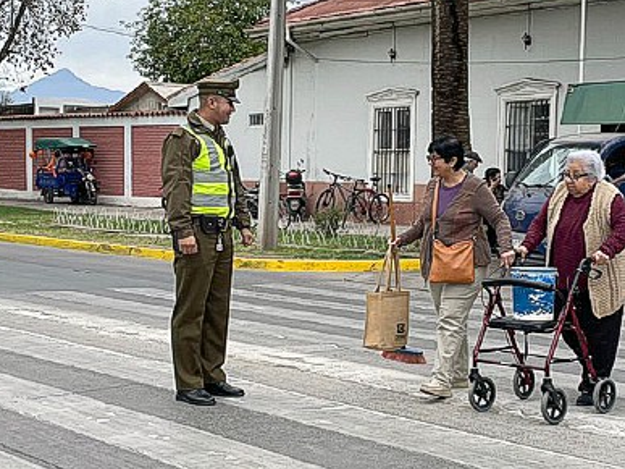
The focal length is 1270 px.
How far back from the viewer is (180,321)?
8.62 meters

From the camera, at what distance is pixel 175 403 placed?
8.66 m

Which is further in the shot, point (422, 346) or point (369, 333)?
point (422, 346)

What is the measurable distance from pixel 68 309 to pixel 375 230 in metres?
14.3

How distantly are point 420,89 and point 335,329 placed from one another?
16.7 metres

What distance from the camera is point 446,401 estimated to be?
8.72 meters

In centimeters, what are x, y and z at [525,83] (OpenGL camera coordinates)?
(436, 309, -2585)

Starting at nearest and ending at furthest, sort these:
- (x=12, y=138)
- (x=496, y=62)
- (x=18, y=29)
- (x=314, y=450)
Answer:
(x=314, y=450)
(x=496, y=62)
(x=18, y=29)
(x=12, y=138)

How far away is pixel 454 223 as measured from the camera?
8732 mm

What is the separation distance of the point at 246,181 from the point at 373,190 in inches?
211

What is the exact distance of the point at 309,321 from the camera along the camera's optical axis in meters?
13.3

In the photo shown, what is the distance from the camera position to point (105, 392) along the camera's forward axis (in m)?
9.03

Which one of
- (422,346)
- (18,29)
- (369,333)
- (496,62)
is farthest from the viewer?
(18,29)

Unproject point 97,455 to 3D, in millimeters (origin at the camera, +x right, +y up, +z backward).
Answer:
(-1214, -1249, -7271)

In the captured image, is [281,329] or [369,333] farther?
[281,329]

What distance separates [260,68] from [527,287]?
25628mm

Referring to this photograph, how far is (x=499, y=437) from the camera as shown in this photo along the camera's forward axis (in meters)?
7.66

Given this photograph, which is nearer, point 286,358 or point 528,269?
point 528,269

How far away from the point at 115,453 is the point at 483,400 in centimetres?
253

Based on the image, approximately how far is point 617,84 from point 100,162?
80.0 feet

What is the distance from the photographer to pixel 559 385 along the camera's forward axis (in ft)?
30.8

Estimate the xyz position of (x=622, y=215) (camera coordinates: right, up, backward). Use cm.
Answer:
(207, 12, -839)

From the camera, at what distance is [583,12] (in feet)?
74.5
